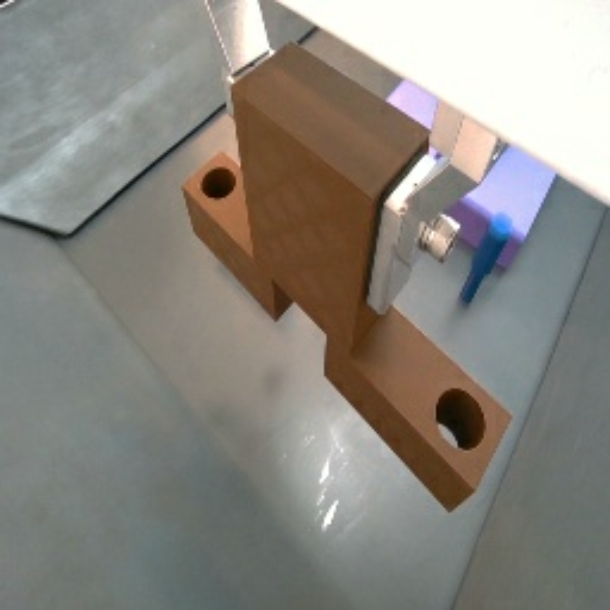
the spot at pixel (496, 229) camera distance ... 37.1 cm
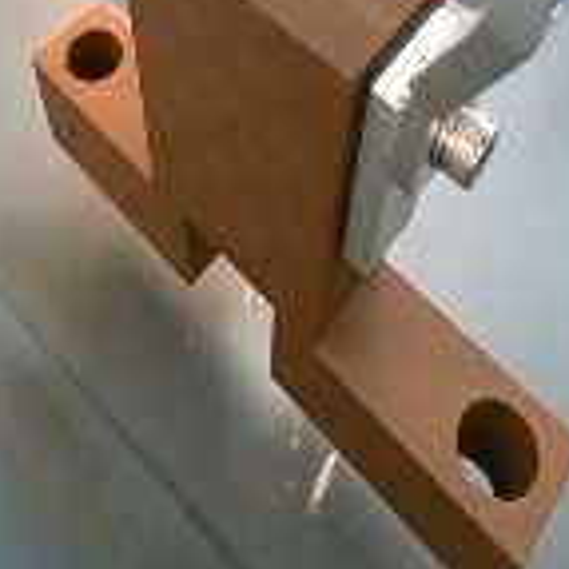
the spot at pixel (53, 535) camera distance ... 16.3 cm
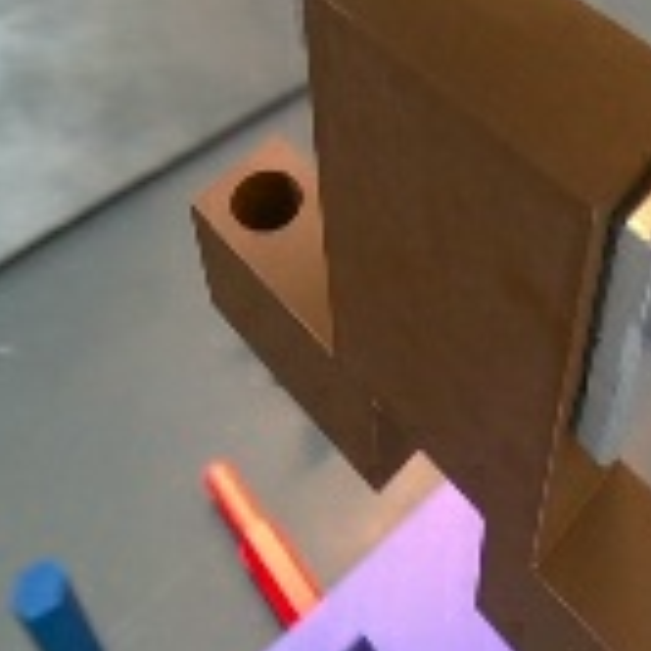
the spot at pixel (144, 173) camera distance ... 63.6 cm
